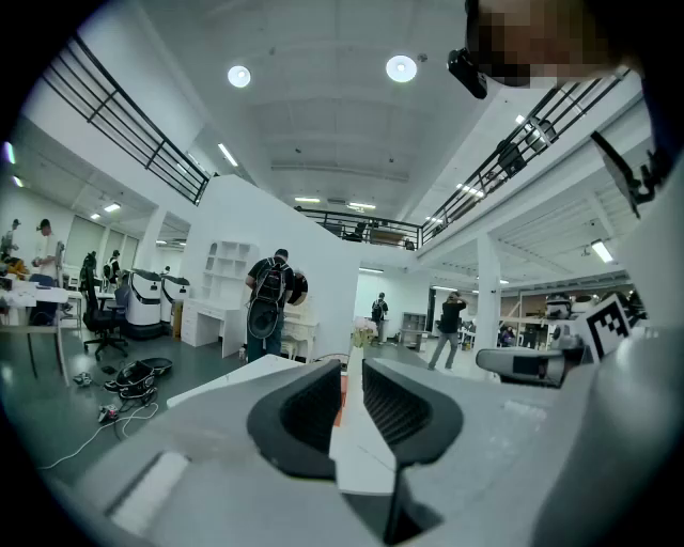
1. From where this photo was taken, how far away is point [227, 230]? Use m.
Approx. 2.62 m.
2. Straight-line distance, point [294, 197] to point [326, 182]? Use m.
Approx. 1.83 m.
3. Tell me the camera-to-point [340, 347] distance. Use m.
Approx. 2.51 m.
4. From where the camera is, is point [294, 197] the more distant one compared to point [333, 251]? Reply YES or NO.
YES.
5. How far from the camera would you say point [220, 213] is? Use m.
Approx. 2.68 m.
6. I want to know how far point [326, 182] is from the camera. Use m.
Approx. 5.77 m.
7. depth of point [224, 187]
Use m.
Approx. 2.78 m.
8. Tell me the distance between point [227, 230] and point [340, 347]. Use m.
Approx. 3.02 m.
